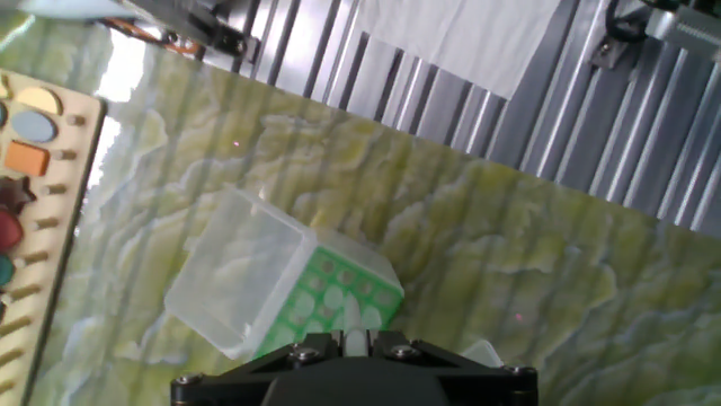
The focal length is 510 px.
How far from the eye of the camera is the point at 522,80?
1.786 feet

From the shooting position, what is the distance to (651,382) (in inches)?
22.34

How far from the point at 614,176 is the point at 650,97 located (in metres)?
0.091

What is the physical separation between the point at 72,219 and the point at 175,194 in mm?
112

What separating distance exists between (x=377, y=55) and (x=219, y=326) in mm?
339

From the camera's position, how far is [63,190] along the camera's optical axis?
543 mm

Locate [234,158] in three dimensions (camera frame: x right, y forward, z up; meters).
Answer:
(-0.139, 0.548, 0.043)

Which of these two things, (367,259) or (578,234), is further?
(578,234)

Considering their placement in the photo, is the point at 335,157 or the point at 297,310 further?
the point at 335,157

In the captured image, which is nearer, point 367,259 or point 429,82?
point 367,259

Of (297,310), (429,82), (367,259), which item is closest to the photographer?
(297,310)

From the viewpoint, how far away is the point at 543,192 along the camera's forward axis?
0.551m

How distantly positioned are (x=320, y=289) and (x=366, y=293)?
0.038 meters

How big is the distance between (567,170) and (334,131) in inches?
10.06

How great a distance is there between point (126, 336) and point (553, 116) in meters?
0.524

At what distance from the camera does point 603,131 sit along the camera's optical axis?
1.802 ft

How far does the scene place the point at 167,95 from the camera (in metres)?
0.543

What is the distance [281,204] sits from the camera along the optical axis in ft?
1.814

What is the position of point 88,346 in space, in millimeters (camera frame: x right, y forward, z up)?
(-305, 566, -164)

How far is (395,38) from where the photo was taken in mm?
540

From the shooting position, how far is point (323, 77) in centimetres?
54.4

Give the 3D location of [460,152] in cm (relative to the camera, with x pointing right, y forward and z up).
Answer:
(10.4, 54.8, 4.9)

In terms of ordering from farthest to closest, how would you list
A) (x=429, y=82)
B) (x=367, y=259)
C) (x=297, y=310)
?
(x=429, y=82) → (x=367, y=259) → (x=297, y=310)
